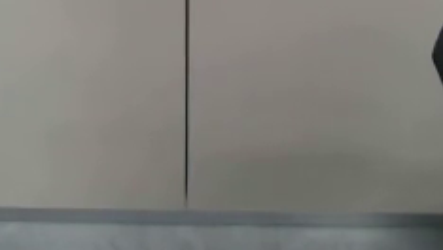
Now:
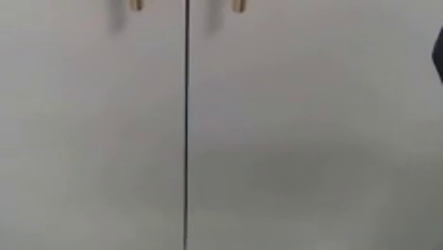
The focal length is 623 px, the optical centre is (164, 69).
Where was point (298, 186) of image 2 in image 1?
[314, 106]
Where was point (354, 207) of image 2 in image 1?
[378, 133]
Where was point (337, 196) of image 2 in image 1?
[359, 118]
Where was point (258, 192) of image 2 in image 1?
[269, 113]
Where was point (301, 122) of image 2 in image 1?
[320, 19]
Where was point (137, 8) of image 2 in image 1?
out of view
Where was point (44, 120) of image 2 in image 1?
[22, 19]
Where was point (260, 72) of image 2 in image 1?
out of view
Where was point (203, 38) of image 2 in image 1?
out of view
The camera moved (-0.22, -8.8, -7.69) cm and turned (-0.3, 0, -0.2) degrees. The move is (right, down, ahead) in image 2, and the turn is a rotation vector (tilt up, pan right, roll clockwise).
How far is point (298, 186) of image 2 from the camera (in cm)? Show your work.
Same point in image 1: (314, 106)
Lens distortion: small
With the camera's turn undone = (314, 106) rotated by (0.3, 0, 0.2) degrees = (314, 103)
Shift in y = 103 - 186 = -83 px
Pixels from centre = 103 - 69 = 34 px
Depth = (focal length · move down - pixels from centre · move ahead) / shift = (623 · (-8.8) - 34 · (-7.69)) / (-83) = (-5482.4 - (-261.46)) / (-83) = -5220.94 / (-83) = 62.9 cm
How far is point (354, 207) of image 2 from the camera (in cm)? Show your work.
Same point in image 1: (378, 133)
Lens distortion: small
With the camera's turn undone = (378, 133) rotated by (0.3, 0, 0.2) degrees = (378, 130)
Shift in y = 130 - 207 = -77 px
Pixels from centre = 130 - 69 = 61 px
Depth = (focal length · move down - pixels from centre · move ahead) / shift = (623 · (-8.8) - 61 · (-7.69)) / (-77) = (-5482.4 - (-469.09)) / (-77) = -5013.31 / (-77) = 65.1 cm
